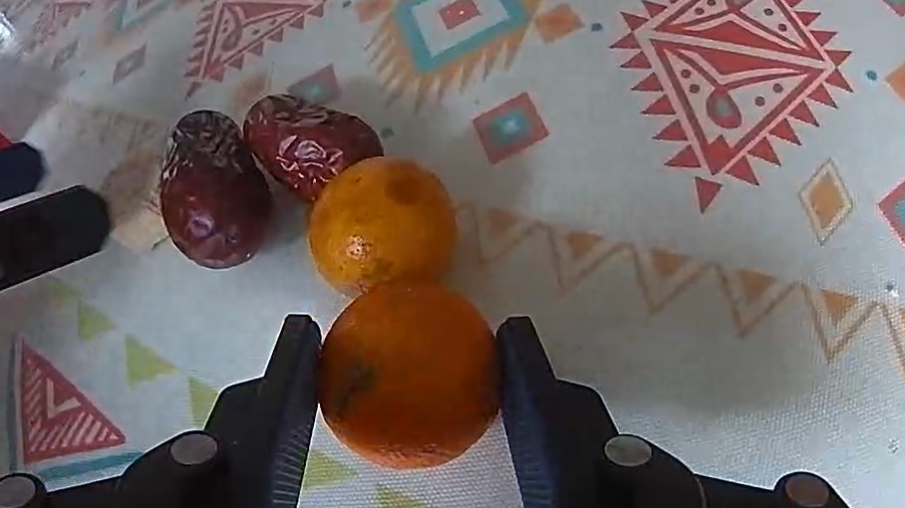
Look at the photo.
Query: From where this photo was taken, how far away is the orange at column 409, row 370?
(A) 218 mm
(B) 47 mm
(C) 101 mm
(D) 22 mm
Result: (C) 101 mm
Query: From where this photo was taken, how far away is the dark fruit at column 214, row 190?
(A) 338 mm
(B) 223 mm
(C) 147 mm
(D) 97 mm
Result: (C) 147 mm
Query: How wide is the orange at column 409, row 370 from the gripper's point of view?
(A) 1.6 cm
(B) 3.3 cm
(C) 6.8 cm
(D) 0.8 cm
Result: (B) 3.3 cm
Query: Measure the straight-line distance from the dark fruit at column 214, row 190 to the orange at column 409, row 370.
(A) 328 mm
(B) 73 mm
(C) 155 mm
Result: (B) 73 mm
